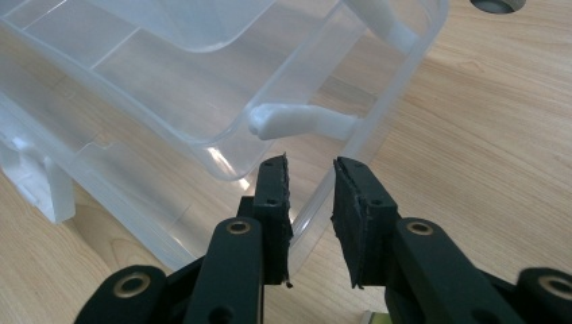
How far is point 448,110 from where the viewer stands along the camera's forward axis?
0.234m

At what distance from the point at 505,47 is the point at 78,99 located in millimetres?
400

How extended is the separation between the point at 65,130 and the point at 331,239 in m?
0.259

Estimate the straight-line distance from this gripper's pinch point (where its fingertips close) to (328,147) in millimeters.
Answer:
122

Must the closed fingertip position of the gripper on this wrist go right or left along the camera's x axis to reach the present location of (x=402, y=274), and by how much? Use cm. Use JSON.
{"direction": "right", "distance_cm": 1.8}

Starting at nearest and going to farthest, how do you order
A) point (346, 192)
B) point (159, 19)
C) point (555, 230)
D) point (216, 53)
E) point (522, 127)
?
point (346, 192)
point (555, 230)
point (522, 127)
point (216, 53)
point (159, 19)

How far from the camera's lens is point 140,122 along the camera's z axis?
0.262 m

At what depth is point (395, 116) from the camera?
9.31 inches

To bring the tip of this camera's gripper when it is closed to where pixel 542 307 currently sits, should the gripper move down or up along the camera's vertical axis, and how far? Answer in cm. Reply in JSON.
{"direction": "down", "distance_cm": 1.9}

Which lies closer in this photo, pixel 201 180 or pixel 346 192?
pixel 346 192

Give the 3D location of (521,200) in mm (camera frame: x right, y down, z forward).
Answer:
(158, 26, 195)

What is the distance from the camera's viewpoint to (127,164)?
244mm

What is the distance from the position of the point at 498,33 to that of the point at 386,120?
5.75 inches

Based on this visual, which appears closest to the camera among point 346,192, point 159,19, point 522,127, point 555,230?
point 346,192

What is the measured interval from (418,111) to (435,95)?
0.022 m

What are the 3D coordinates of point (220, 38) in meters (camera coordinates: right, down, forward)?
(-0.065, -0.124, 0.295)

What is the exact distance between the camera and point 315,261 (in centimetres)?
19.1

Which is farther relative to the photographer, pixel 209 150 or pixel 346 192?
pixel 209 150

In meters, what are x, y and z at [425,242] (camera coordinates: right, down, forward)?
(0.031, 0.018, 0.065)

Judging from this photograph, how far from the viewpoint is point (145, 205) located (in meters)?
0.224

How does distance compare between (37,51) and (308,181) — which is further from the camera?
(37,51)

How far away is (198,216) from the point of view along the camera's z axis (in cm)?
21.5

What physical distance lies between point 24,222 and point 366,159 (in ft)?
0.886

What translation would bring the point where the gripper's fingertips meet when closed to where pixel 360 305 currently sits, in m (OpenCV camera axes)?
(0.037, 0.081, 0.064)

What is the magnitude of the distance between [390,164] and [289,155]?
77mm

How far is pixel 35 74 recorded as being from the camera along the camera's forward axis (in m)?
0.309

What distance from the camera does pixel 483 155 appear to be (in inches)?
8.38
